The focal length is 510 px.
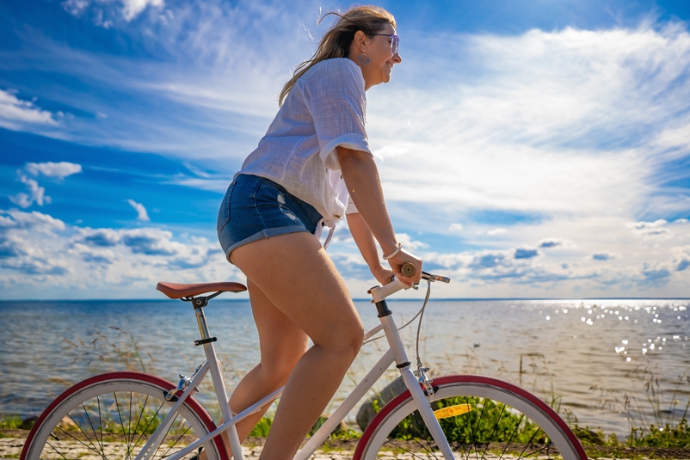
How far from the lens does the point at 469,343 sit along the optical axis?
46.9 feet

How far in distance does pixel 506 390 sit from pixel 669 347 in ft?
57.4

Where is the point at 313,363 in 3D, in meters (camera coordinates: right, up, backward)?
(-0.11, -0.48, -1.80)

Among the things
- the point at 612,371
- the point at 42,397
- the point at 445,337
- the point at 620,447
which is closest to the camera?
the point at 620,447

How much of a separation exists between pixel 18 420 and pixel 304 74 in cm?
579

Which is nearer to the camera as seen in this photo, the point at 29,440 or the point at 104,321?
the point at 29,440

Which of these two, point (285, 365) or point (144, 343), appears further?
point (144, 343)

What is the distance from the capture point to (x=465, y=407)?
2.03m

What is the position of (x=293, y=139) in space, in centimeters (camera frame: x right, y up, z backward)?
(-20, 34, -193)

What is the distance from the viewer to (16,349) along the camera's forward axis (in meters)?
16.0

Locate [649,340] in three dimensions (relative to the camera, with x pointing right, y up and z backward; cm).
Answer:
(1147, -417, -1984)

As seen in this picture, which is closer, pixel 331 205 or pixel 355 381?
pixel 331 205

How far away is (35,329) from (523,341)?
2799 cm

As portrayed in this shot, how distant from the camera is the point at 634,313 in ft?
217

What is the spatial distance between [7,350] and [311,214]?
18126mm

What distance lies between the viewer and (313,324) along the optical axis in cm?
180

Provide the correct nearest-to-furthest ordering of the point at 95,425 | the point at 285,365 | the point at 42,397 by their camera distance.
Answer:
1. the point at 285,365
2. the point at 95,425
3. the point at 42,397

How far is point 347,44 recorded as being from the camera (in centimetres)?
211

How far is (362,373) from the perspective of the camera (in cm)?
738

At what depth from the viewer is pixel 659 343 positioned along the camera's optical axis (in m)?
18.3

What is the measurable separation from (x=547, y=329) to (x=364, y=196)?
2515cm

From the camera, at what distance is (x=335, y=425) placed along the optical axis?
1993mm

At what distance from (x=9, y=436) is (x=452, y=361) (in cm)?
812
